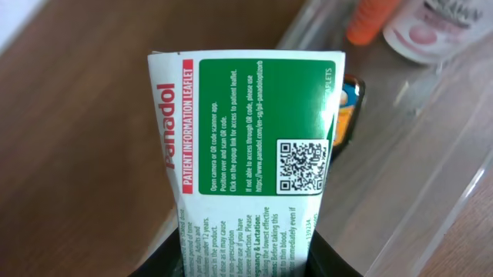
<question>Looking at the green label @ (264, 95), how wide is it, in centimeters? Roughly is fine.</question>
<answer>The green label @ (264, 95): about 3 centimeters.</answer>
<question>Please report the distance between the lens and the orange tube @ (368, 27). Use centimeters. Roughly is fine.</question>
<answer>Estimated at 22 centimeters.</answer>
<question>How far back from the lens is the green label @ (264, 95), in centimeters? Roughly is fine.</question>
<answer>6 centimeters.</answer>
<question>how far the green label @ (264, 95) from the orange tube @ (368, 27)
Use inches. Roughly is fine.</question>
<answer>Just about 8 inches.</answer>
